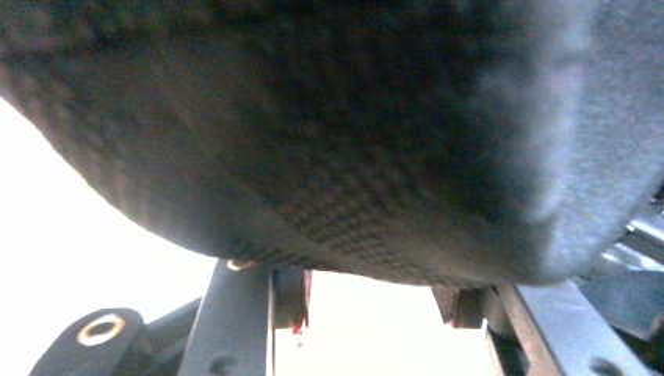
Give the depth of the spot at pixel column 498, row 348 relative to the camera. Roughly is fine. ~6 centimeters
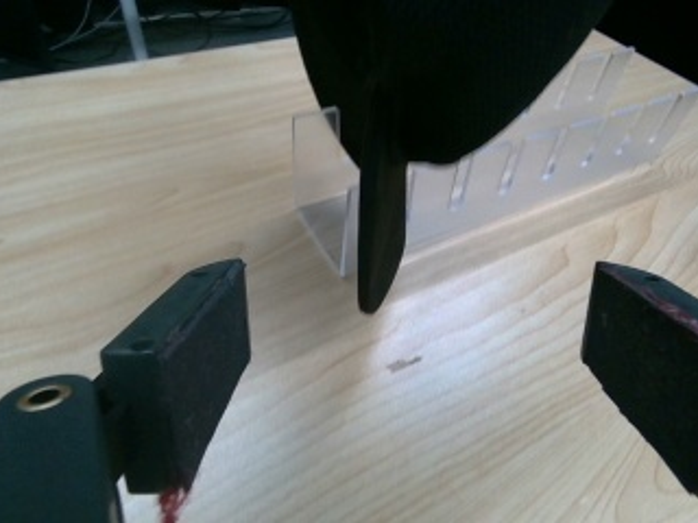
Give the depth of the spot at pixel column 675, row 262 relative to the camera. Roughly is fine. ~33 centimeters
